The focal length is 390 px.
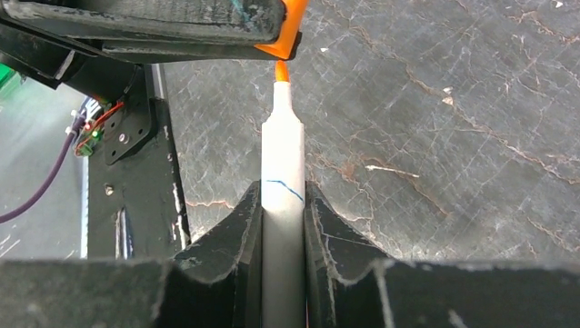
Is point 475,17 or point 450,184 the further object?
point 475,17

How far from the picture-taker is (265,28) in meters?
0.110

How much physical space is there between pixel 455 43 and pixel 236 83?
18.2cm

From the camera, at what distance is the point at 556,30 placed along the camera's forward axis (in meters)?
0.210

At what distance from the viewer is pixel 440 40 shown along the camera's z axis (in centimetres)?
24.7

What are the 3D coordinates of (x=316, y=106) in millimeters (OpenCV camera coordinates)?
(19, -42, 284)

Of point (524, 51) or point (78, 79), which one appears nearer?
point (524, 51)

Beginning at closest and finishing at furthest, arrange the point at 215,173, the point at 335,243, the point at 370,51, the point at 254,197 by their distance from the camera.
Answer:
the point at 335,243 < the point at 254,197 < the point at 370,51 < the point at 215,173

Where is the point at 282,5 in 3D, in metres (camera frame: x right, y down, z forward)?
(-0.002, -0.046, 0.111)

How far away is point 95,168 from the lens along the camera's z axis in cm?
41.3

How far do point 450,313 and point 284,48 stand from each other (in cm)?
9.9

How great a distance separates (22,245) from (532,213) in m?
0.496

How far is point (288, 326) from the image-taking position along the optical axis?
0.104 meters

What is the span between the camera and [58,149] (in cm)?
48.6

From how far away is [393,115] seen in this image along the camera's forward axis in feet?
0.810

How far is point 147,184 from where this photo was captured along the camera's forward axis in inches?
14.10

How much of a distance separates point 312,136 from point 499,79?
0.121 m

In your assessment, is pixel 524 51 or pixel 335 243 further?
pixel 524 51

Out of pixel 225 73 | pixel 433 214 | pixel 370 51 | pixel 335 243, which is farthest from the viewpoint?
pixel 225 73

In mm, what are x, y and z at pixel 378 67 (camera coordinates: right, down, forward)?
(61, -66, 266)

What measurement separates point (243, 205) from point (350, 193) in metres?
0.138

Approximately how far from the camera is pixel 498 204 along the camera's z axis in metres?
0.196

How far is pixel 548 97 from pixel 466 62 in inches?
1.96
